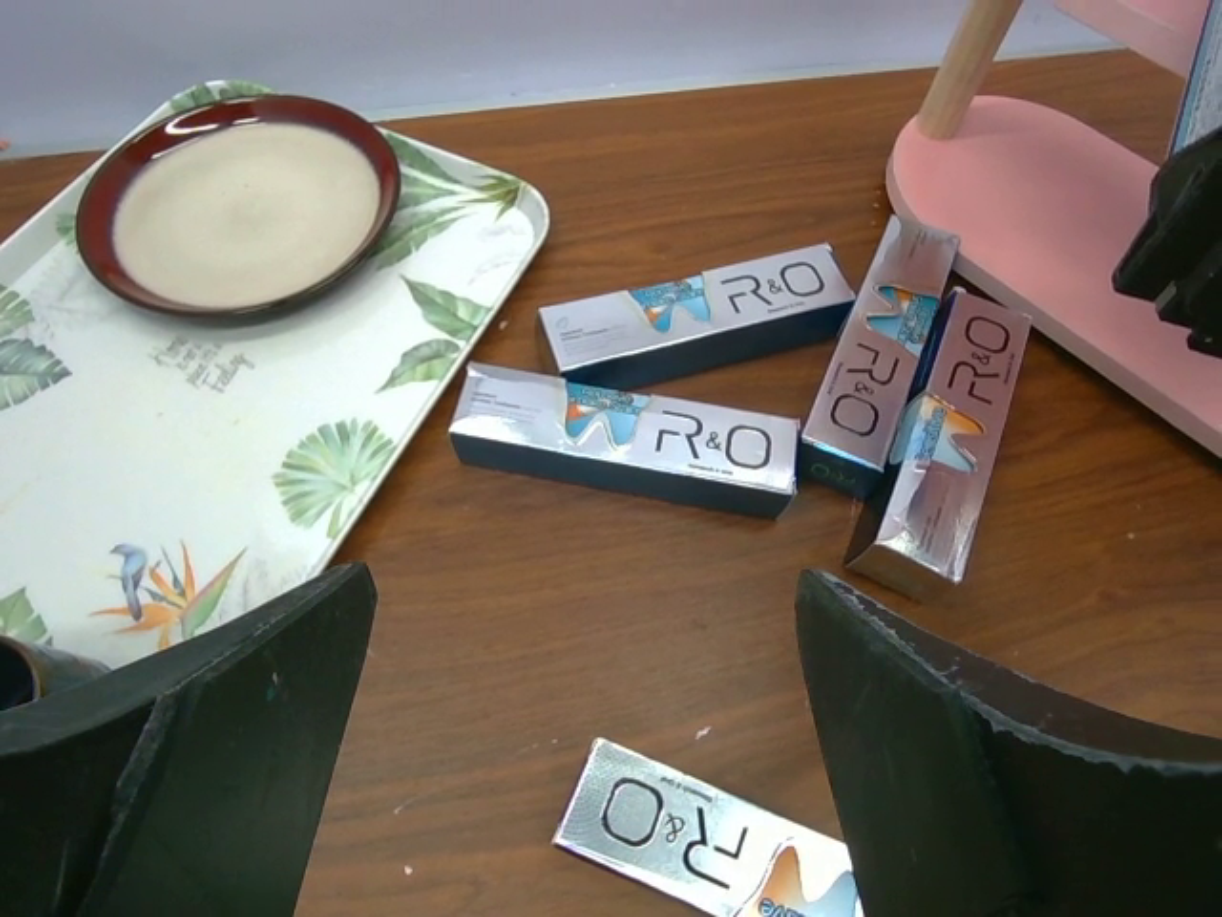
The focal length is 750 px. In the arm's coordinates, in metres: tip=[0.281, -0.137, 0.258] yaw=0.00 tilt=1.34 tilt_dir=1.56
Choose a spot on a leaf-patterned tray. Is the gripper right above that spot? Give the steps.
Leaf-patterned tray: at (188, 467)
Spot straight below the gripper: (590, 744)
Gap right in the picture ≈ -0.229 m
Gap up in the picture ≈ 0.151 m
Picture right, in the arm's axes = (cos(yaw), sin(yaw)) = (cos(0.00), sin(0.00)) = (1.000, 0.000)
Picture up, in the arm's axes = (-sin(yaw), cos(yaw)) = (0.000, 1.000)
Move = gap right · picture right + gap up · picture up = -0.229 · (1.000, 0.000) + 0.151 · (0.000, 1.000) = (-0.229, 0.151) m
Goal = tip + move = (0.281, -0.137) + (-0.229, 0.151) = (0.052, 0.014) m
Length of the move = √((-0.229)² + 0.151²) = 0.274 m
Lined up (within 0.02 m)? 0.274 ≥ 0.02, so no
